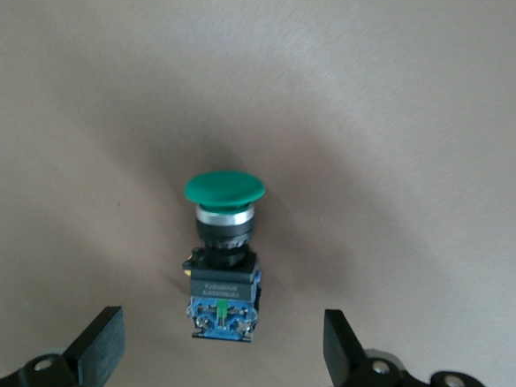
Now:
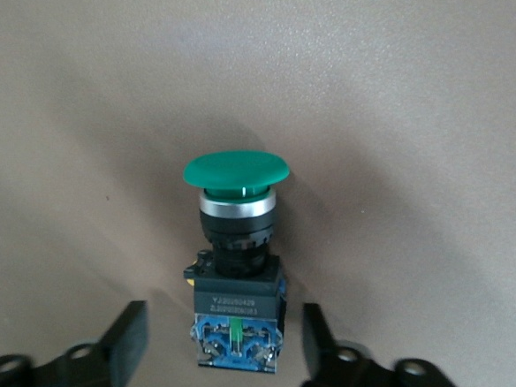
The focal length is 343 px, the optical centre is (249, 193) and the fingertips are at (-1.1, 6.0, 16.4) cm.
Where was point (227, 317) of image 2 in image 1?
[215, 299]
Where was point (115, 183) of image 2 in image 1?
[119, 180]
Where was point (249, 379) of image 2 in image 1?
[231, 346]
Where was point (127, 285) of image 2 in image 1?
[133, 269]
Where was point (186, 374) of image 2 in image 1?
[183, 341]
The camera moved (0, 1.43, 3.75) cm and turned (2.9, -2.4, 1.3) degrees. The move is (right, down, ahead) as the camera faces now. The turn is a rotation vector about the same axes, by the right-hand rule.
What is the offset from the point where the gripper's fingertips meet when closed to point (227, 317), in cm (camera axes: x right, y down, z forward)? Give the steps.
Match in image 1: (215, 299)
Lens distortion: small
Without the rotation = (215, 299) rotated by (-2.9, 2.4, -1.3) degrees = (232, 319)
Shift in x = 232 - 227 = 5 px, too small to triangulate
Depth by eye ≈ 13.0 cm
Right of the camera = (x - centre x) * depth / focal length = (227 - 249) * 13.0 / 343 = -0.8 cm
Down from the camera = (y - centre y) * depth / focal length = (317 - 193) * 13.0 / 343 = 4.7 cm
From the fingertips = (right, down, depth) - fingertips = (-0.8, 4.7, 13.0) - (-1.1, 6.0, 16.4) = (0.3, -1.3, -3.4) cm
Would closing now pinch that exact spot? maybe
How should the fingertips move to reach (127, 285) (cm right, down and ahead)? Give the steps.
Match in image 1: (133, 269)
Lens distortion: small
Without the rotation = (133, 269) rotated by (-2.9, 2.4, -1.3) degrees = (149, 289)
Shift in x = 149 - 127 = 22 px
Pixels from centre = 149 - 249 = -100 px
Depth = (focal length * move right - pixels from centre * move ahead) / shift = (343 * 0 - (-100) * 3.75) / 22 = (0 - (-375)) / 22 = 375 / 22 = 17.0 cm
Right of the camera = (x - centre x) * depth / focal length = (127 - 249) * 17.0 / 343 = -6.0 cm
Down from the camera = (y - centre y) * depth / focal length = (285 - 193) * 17.0 / 343 = 4.6 cm
From the fingertips = (right, down, depth) - fingertips = (-6.0, 4.6, 17.0) - (-1.1, 6.0, 16.4) = (-4.9, -1.4, 0.6) cm
Would closing now pinch that exact spot? maybe
